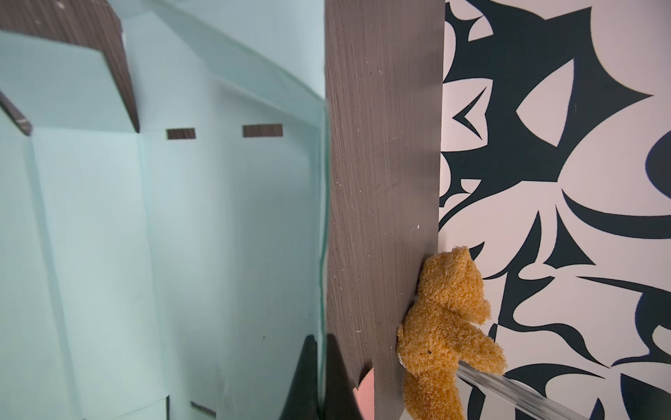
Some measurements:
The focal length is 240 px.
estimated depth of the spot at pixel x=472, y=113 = 44 centimetres
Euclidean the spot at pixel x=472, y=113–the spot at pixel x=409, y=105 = 19 centimetres
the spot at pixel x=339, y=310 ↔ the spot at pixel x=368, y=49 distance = 29 centimetres
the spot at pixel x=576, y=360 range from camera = 48 centimetres
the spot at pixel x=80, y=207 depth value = 11 centimetres
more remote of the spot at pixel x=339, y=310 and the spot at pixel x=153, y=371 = The spot at pixel x=339, y=310
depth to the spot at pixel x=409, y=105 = 35 centimetres
